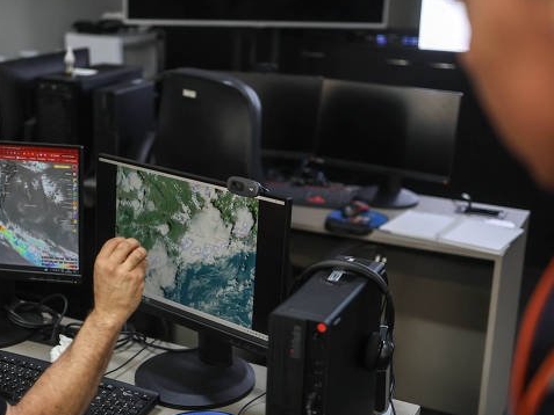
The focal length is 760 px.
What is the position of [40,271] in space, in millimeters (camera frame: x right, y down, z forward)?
(-578, 157, 1827)

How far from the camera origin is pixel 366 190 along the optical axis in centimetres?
327

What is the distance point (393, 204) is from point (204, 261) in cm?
167

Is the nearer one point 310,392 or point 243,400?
point 310,392

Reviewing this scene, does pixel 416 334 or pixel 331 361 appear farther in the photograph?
pixel 416 334

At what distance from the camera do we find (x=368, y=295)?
4.55 feet

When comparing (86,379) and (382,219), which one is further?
(382,219)

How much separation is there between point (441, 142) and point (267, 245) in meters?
1.66

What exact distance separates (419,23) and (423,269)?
88.9 inches

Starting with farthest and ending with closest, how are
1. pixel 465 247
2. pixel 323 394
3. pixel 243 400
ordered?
pixel 465 247 → pixel 243 400 → pixel 323 394

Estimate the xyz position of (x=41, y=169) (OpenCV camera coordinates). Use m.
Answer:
(-0.56, -0.09, 1.78)

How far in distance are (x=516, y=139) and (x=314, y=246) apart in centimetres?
266

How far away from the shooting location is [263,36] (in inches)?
204

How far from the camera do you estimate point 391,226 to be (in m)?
2.81

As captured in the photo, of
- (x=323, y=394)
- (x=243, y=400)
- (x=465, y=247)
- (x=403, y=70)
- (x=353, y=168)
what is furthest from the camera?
(x=403, y=70)

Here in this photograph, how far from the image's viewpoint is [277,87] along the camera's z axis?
10.8 ft

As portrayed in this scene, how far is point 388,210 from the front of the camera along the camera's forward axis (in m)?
3.09

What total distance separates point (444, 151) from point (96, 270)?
1.91 meters

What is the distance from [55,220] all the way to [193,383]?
52cm

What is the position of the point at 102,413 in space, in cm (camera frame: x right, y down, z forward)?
(-35, 41, 150)

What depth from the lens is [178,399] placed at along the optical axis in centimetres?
158

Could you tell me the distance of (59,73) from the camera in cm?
306

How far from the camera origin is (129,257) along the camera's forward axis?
1.37 meters
